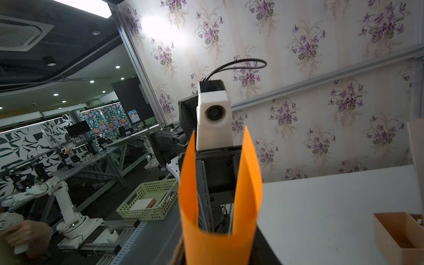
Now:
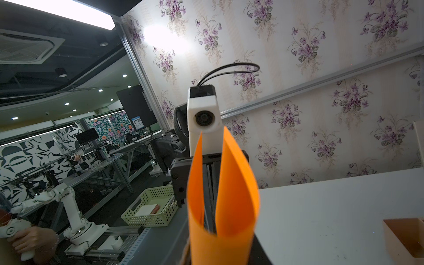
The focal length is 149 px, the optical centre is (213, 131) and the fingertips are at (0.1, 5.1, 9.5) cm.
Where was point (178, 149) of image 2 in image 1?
[179, 143]
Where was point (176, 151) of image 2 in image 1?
[177, 145]
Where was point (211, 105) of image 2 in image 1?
[223, 100]
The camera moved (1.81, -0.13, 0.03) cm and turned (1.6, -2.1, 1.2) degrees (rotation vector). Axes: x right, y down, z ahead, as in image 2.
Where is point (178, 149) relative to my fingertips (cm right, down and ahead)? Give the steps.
In image 1: (179, 143)
Lens distortion: small
Corrected for the turn = (179, 143) rotated by (-1.6, 2.1, -1.2) degrees = (185, 148)
Shift in x = 185 - 178 = 7 px, too small to triangulate
Depth ≈ 33.9 cm
Right of the camera ≈ -8.0 cm
Down from the camera ≈ 3.9 cm
Offset = (right, down, depth) - fingertips = (-8.0, 3.9, 33.9) - (0.1, 5.1, 9.5) = (-8.1, -1.2, 24.4) cm
Between the fingers? no
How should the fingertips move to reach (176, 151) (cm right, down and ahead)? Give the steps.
In image 1: (177, 145)
Lens distortion: small
Corrected for the turn = (177, 145) rotated by (-1.6, 2.1, -1.2) degrees = (183, 150)
Shift in x = 183 - 176 = 7 px, too small to triangulate
Depth ≈ 34.6 cm
Right of the camera ≈ -8.7 cm
Down from the camera ≈ 4.3 cm
Offset = (right, down, depth) - fingertips = (-8.7, 4.3, 34.6) - (0.1, 5.1, 9.5) = (-8.8, -0.8, 25.1) cm
Between the fingers? no
